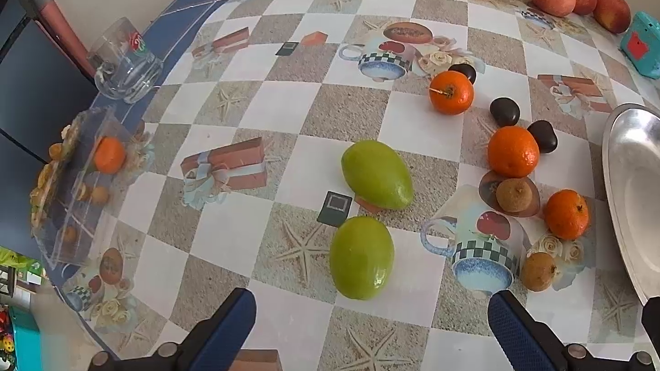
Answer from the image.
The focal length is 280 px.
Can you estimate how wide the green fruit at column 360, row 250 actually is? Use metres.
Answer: 0.038 metres
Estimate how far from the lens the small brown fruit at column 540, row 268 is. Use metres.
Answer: 0.156 metres
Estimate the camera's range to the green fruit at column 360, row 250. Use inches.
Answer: 6.3 inches
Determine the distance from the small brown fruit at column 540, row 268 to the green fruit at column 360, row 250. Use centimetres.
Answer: 11.8 centimetres
